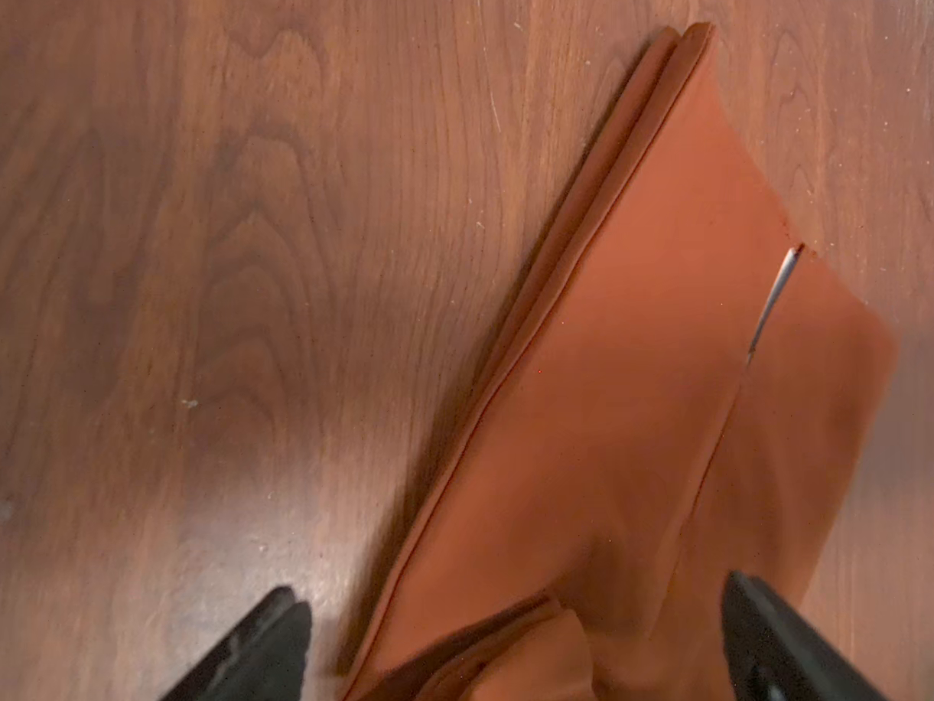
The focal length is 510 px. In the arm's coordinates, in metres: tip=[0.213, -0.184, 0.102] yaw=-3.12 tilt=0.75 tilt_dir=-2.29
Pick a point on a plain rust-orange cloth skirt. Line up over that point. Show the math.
Plain rust-orange cloth skirt: at (657, 454)
Going straight down, the gripper lands at: (379, 480)
Gap right in the image: about 0.124 m
Gap up in the image: about -0.005 m (measured parallel to the ground, though from here the point appears above the landing spot)
Image right, in the arm's axes = (cos(yaw), sin(yaw)) = (cos(-3.12), sin(-3.12)) = (-1.000, -0.022)
Image up, in the arm's axes = (-sin(yaw), cos(yaw)) = (0.022, -1.000)
Move = gap right * image right + gap up * image up = 0.124 * (-1.000, -0.022) + (-0.005) * (0.022, -1.000) = (-0.124, 0.002) m
Target = tip + move = (0.213, -0.184) + (-0.124, 0.002) = (0.089, -0.182) m
Distance to move = sqrt((-0.124)^2 + 0.002^2) = 0.124 m
Lined up already (within 0.02 m)? 0.124 >= 0.02, so no
